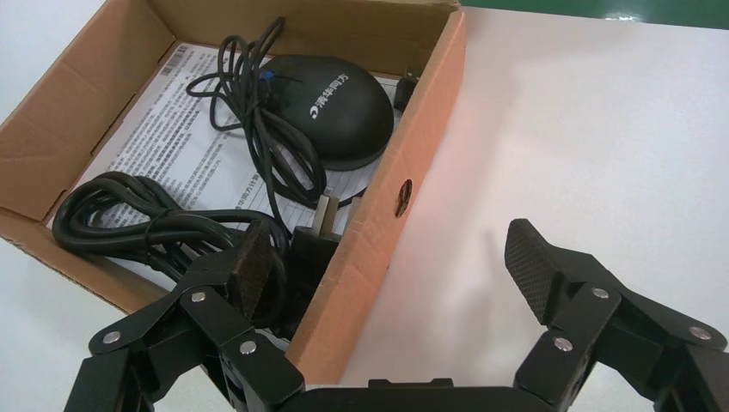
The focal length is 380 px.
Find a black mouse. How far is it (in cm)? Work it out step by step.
Pixel: (327, 96)
Edge pixels: (300, 131), (363, 69)
Apparent span = sqrt((363 - 300)^2 + (131 - 69)^2) = 88 px
True span: about 4.8 cm
Depth = focal length * true span / apparent span = 380 * 4.8 / 88 = 20.7 cm
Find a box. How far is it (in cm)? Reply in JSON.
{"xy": [398, 36], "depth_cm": 20.5}
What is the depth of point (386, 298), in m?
0.18
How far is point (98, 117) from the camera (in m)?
0.26
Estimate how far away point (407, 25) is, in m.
0.20
